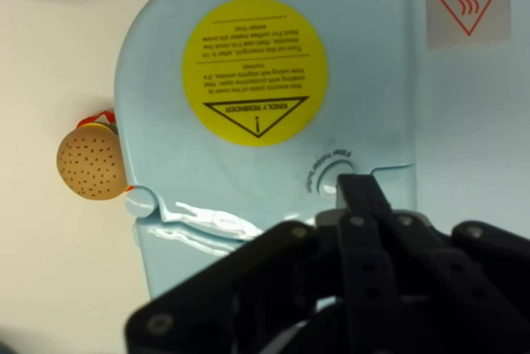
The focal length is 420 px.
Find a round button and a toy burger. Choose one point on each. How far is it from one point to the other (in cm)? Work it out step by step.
Round button: at (327, 189), depth ≈ 19.3 cm
Toy burger: at (90, 166), depth ≈ 36.6 cm
Difference across the image ≈ 18.6 cm
Depth difference = 36.6 − 19.3 = 17.3 cm
Straight-line distance = √(difference across the image² + depth difference²) = √(18.6² + 17.3²) = 25.4 cm
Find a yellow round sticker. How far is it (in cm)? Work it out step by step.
Pixel: (253, 69)
Opposite edges: (182, 71), (327, 71)
Apparent size = 327 − 182 = 145 px
Real size ≈ 6.4 cm
Distance = focal length × real size ÷ apparent size = 420 × 6.4 ÷ 145 = 18.5 cm
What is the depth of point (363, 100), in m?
0.185
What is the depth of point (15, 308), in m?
0.469
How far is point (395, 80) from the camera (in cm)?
18.3
